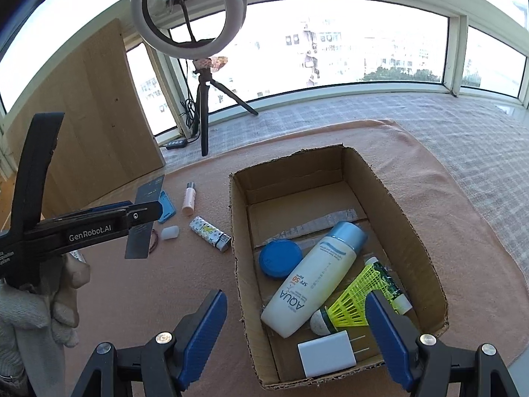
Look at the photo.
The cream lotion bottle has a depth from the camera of 22 centimeters.
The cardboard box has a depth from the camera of 32 centimeters.
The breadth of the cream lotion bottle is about 4 centimeters.
